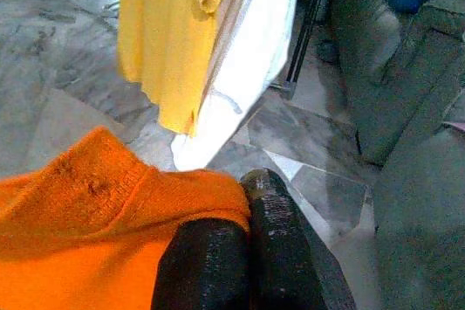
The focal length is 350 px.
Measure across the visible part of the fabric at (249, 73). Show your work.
Real size ≈ 14.7 cm
Opposite edges: (213, 59), (270, 82)
Size in pixels = √((270 − 213)² + (82 − 59)²) = 61 px
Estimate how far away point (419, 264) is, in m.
0.69
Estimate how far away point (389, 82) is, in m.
1.05
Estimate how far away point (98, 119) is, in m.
1.16
